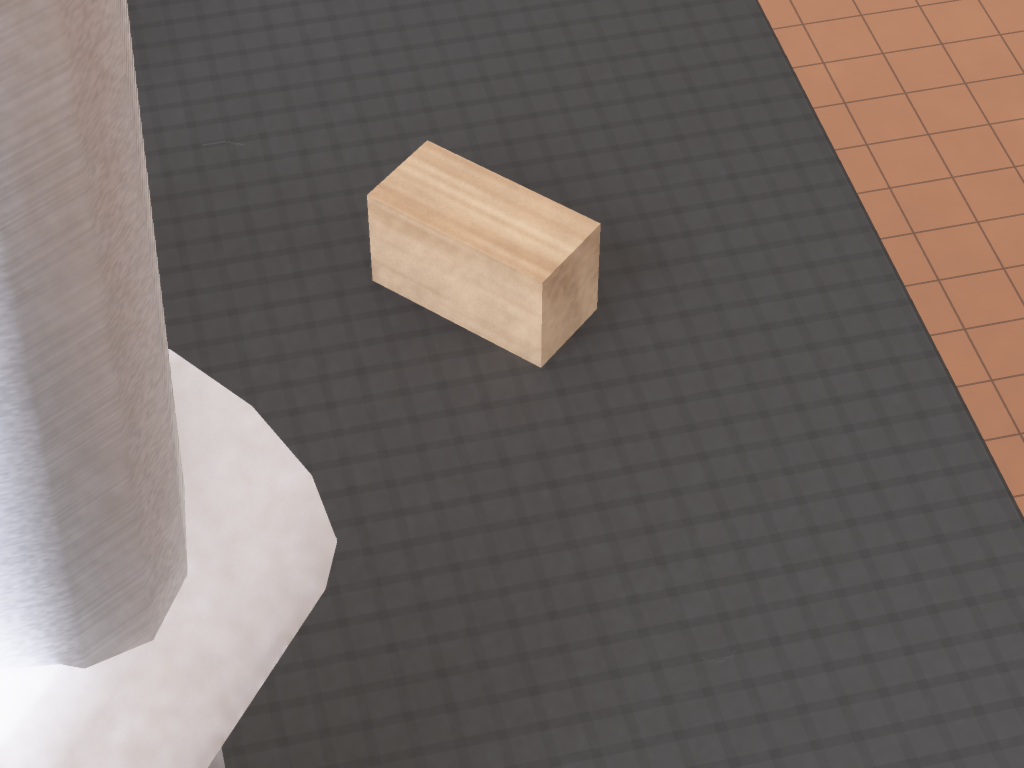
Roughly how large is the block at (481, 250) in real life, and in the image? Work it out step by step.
True size ≈ 7.4 cm
Endpoints: (368, 194), (596, 308)
Size in the image = sqrt((596 - 368)^2 + (308 - 194)^2) = 255 px
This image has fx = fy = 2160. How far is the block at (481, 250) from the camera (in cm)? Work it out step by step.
Distance from the camera = focal length * true size / size in the image = 2160 * 7.4 / 255 = 62.7 cm
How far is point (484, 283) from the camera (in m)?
0.609
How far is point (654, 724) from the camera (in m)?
0.538
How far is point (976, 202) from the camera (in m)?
1.867
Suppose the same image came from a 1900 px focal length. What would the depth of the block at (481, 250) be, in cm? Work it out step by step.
Distance from the camera = focal length * true size / size in the image = 1900 * 7.4 / 255 = 55.1 cm
